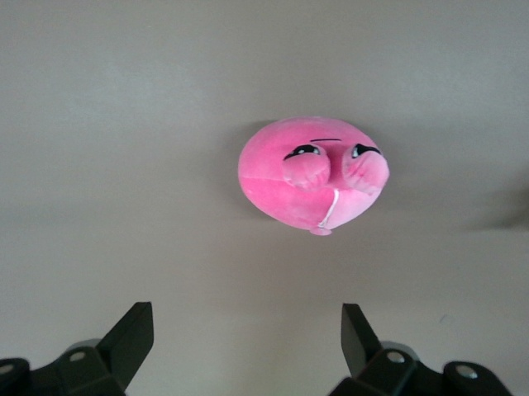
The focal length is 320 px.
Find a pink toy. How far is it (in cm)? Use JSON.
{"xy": [312, 172], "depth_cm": 30.1}
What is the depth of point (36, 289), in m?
0.545
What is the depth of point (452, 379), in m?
0.095
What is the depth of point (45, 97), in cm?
46.0
